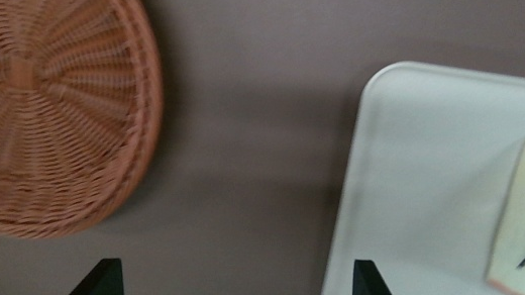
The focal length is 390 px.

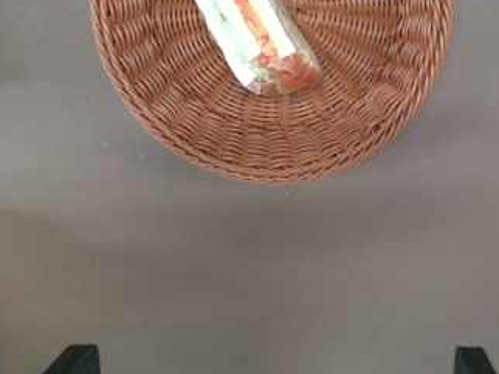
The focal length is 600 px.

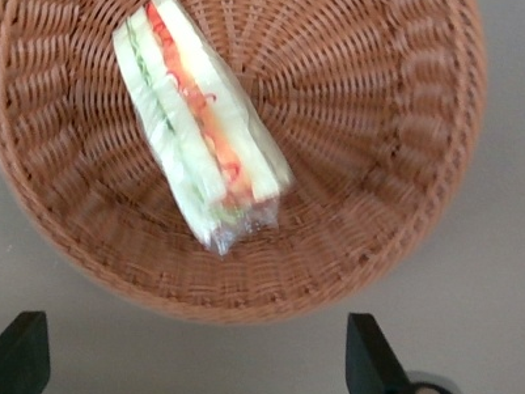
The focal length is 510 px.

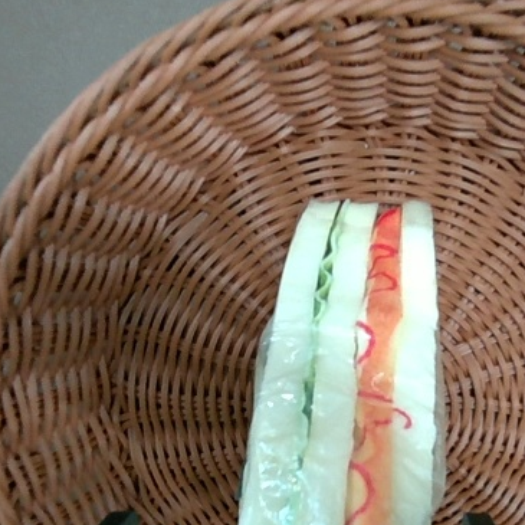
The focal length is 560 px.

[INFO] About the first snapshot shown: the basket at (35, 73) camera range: 360 mm.
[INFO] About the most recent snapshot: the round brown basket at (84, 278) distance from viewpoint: 204 mm.
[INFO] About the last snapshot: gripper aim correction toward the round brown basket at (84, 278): 84 mm to the left, 69 mm up.
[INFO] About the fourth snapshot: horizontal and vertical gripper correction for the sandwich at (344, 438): 12 mm to the right, 30 mm up.
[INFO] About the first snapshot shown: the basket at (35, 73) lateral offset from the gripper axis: 204 mm to the left.
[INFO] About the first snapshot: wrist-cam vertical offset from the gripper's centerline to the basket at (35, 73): 79 mm up.
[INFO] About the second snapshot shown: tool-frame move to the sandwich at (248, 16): 43 mm to the left, 112 mm up, 301 mm forward.
